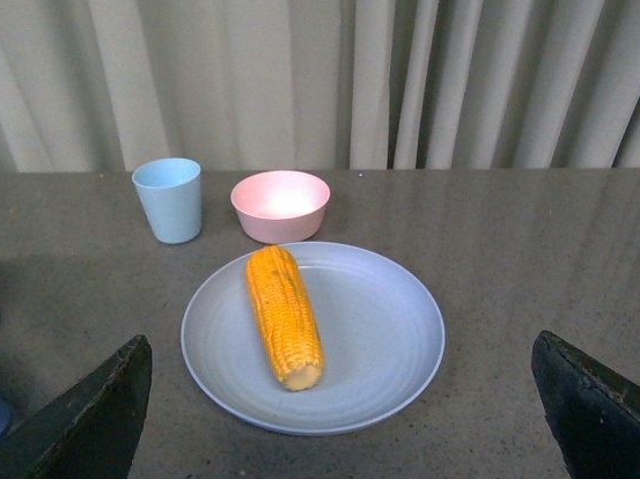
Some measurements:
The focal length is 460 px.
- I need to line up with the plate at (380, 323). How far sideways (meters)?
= 0.062 right
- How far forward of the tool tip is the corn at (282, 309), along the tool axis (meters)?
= 0.222
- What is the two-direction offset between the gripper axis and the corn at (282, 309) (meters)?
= 0.025 left, 0.165 down
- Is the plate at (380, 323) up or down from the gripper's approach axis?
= down
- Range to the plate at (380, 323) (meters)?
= 0.420
